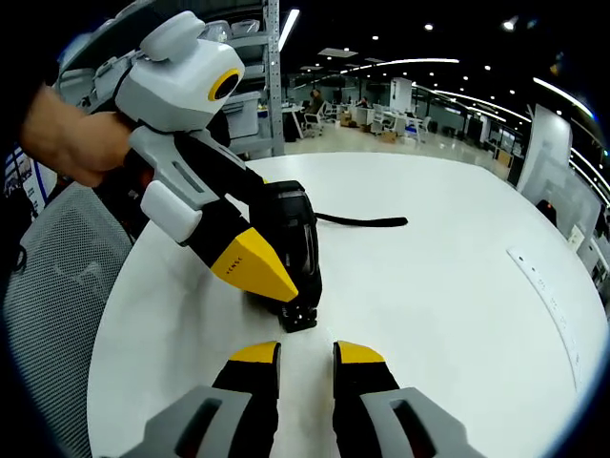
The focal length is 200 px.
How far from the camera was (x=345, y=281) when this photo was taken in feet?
0.609

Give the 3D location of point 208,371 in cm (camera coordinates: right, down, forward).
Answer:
(-7.6, 9.6, 11.7)

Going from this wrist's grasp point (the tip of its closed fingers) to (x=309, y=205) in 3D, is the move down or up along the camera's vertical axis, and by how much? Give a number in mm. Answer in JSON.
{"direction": "up", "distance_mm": 88}

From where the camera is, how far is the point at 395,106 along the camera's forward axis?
4170mm

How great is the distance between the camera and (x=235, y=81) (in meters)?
0.093

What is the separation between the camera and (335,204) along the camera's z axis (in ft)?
0.961

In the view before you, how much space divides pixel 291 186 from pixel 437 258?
18.7 cm

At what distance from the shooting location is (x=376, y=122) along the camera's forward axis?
12.532 ft

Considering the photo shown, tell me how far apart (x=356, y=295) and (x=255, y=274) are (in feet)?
0.345

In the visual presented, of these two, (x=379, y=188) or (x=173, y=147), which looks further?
(x=379, y=188)

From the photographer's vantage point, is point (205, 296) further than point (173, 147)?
Yes

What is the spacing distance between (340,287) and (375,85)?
667.7 cm

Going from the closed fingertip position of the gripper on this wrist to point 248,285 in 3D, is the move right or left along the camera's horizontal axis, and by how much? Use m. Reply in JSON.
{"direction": "left", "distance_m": 0.036}

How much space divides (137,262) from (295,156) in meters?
0.435

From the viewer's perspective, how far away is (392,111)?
151.72 inches

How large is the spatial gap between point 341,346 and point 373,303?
77mm

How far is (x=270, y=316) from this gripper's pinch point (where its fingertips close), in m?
0.049

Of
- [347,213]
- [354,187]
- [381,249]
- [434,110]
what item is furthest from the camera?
[434,110]

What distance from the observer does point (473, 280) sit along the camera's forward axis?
0.175 metres

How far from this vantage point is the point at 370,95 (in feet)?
15.005

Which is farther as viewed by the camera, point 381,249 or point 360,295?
point 381,249

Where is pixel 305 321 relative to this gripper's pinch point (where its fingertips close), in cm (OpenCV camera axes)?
(-0.6, -0.4, 2.0)

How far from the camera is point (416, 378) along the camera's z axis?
0.361 feet

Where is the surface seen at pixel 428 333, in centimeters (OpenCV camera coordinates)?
(10.2, 7.5, 13.8)

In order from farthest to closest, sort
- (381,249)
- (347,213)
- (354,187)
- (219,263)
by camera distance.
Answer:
1. (354,187)
2. (347,213)
3. (381,249)
4. (219,263)

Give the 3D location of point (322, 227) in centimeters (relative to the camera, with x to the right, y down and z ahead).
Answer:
(1.8, -2.1, 25.0)

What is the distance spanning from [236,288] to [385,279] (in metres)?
0.144
